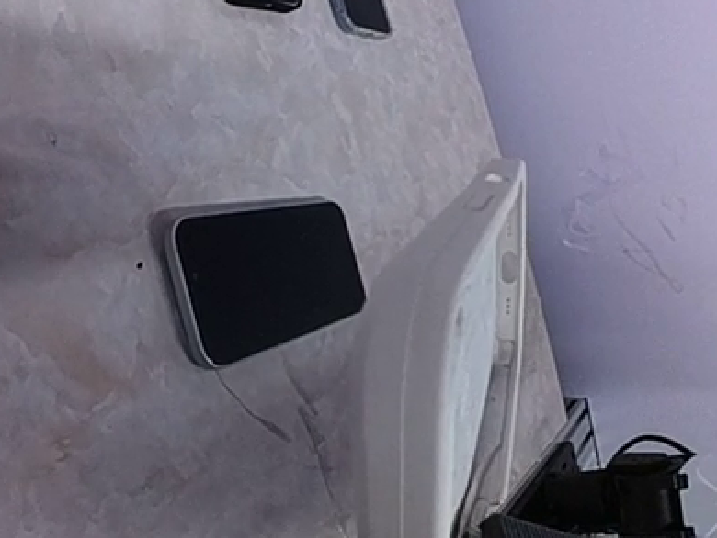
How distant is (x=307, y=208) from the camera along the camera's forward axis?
374mm

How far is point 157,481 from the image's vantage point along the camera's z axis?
0.25m

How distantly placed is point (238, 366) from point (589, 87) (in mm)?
587

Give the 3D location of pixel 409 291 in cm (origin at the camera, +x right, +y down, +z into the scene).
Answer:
(0.6, 0.3, 7.4)

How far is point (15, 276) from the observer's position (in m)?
0.22

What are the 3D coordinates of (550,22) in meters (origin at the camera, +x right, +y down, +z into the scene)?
(0.233, -0.300, 0.730)

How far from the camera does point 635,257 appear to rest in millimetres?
714

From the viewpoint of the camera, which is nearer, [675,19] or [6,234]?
[6,234]

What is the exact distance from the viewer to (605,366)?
74.7cm

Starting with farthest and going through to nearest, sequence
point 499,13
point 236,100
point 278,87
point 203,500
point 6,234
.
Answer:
point 499,13 → point 278,87 → point 236,100 → point 203,500 → point 6,234

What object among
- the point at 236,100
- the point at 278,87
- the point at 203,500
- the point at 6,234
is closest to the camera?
the point at 6,234

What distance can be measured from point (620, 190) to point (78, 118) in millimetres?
623

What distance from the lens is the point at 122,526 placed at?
0.768ft

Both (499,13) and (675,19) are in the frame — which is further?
(499,13)

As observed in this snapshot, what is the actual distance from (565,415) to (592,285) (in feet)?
0.53

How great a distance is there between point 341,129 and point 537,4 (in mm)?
440

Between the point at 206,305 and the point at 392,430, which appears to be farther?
the point at 206,305

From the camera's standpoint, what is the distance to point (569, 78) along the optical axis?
28.67 inches

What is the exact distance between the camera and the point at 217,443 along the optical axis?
0.942ft

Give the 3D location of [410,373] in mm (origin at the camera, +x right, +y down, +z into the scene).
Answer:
(6, 11, 69)

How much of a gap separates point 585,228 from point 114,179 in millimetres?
603

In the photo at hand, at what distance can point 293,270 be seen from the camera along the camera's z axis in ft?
1.15

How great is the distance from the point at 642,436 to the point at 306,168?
1.885ft
